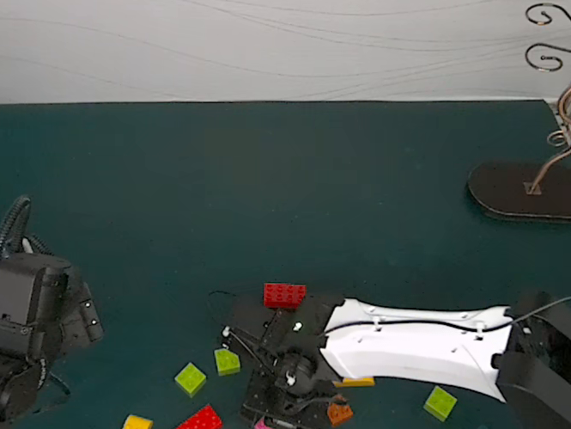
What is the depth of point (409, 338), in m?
0.55
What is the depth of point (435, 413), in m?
0.85
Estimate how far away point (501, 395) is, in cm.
47.1
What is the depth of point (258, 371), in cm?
79.1
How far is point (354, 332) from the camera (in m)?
0.59
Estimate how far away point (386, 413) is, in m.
0.86
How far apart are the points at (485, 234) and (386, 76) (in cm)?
35.7
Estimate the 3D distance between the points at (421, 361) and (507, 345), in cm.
7.6
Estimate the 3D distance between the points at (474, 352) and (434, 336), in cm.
4.0
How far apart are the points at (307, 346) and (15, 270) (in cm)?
28.2
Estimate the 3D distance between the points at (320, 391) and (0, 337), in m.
0.40
